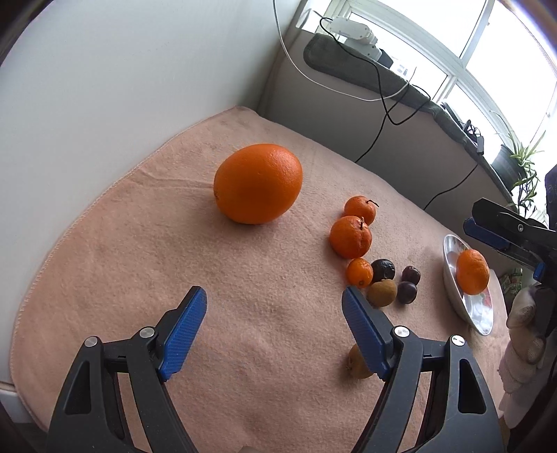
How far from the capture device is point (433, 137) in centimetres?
35.4

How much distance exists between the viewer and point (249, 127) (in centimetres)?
28.7

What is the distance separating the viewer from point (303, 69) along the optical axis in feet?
1.177

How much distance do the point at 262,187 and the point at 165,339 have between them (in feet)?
0.384

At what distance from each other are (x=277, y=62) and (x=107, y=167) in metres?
0.418

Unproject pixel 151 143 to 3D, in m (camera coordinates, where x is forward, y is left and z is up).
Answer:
(0.175, 0.122, 0.087)

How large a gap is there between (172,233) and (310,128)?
0.413 metres

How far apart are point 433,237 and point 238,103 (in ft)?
1.376

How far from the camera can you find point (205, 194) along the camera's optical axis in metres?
0.184

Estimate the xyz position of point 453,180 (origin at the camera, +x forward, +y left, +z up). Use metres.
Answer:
(0.397, -0.461, 0.133)

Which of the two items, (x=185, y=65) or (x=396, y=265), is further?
(x=396, y=265)

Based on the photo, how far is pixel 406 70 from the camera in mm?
336

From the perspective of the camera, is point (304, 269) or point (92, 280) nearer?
point (92, 280)

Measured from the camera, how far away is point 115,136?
120mm

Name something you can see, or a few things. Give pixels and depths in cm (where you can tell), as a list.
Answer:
- potted plant [518, 163]
- floral plate [459, 296]
- small kumquat [359, 272]: 17.0 cm
- pink towel [243, 331]: 12.4 cm
- large orange [258, 183]: 15.0 cm

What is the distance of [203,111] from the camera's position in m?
0.237

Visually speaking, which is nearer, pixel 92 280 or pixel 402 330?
pixel 402 330

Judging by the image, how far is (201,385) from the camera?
0.307ft
